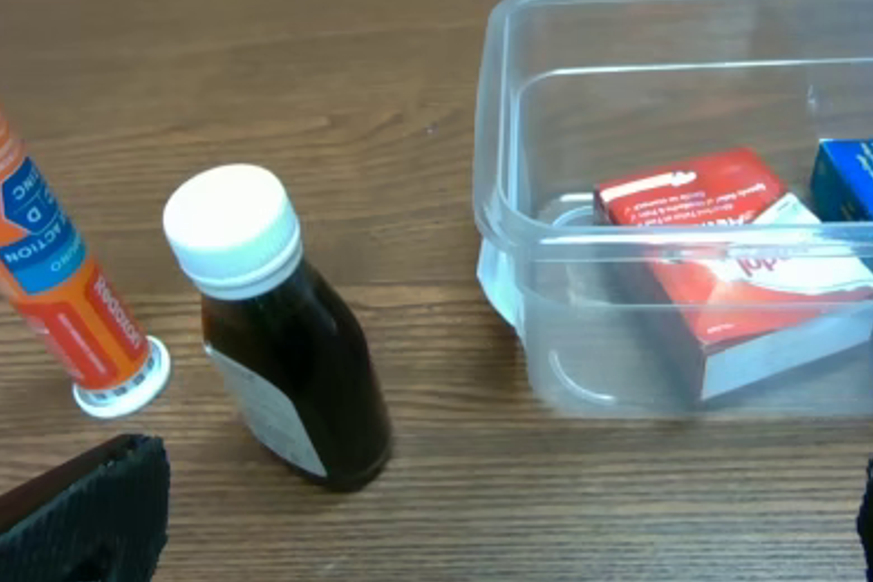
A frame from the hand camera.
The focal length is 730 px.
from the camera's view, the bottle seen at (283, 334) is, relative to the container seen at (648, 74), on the left.
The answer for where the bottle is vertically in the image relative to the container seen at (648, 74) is down.
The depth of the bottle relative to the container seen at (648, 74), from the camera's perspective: closer.
